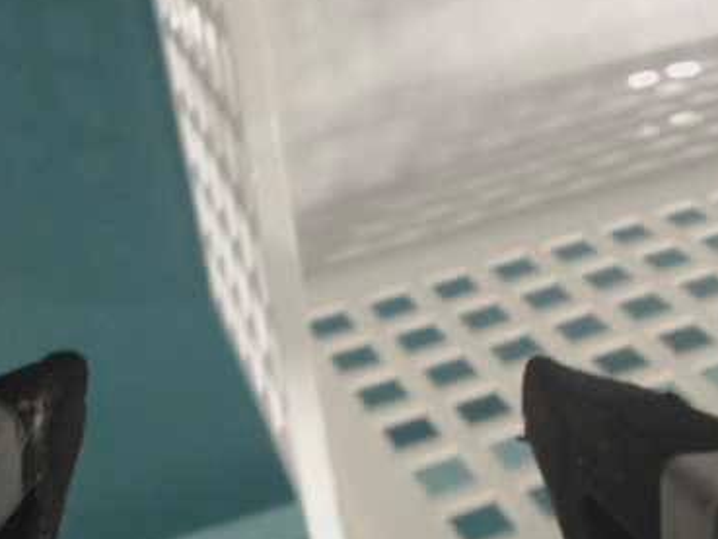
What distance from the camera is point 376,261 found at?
0.300 metres

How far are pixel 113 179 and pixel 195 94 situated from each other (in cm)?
5.5

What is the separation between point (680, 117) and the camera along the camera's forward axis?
318 millimetres

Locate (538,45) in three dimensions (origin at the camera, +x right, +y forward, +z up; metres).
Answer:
(0.043, 0.298, 0.053)

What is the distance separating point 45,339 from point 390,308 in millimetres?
79

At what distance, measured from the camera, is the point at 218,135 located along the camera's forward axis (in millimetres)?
205

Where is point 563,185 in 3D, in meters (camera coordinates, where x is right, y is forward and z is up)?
(0.051, 0.313, 0.021)

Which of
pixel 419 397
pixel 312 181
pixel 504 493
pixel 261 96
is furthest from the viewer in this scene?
pixel 312 181

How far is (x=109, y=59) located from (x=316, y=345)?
0.076m

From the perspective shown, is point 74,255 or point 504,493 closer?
point 504,493

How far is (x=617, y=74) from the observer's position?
0.308 meters

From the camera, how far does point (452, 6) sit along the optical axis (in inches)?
11.30

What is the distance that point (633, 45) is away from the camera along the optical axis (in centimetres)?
30.6

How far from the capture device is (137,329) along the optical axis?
0.943 ft

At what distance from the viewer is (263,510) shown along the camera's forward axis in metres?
0.316

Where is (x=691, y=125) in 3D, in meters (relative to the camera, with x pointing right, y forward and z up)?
(0.085, 0.320, 0.037)

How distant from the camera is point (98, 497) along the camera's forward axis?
0.298 metres

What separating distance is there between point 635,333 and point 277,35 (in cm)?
10.1

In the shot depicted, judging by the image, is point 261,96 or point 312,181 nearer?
point 261,96

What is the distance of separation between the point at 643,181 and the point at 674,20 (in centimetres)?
4.1

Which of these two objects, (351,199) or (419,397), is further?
(351,199)

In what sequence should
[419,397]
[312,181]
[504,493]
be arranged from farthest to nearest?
[312,181] > [419,397] > [504,493]

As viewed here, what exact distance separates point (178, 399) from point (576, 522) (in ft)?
0.542
